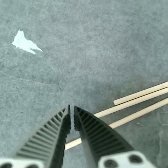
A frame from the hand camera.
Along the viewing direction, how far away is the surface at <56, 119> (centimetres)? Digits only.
10.6
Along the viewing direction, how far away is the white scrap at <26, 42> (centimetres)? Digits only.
15.3
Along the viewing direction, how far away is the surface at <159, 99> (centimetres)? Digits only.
16.5
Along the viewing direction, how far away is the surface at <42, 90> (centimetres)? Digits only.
15.5
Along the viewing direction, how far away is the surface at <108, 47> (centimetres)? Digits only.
15.8
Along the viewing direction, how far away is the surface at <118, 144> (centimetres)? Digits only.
8.3
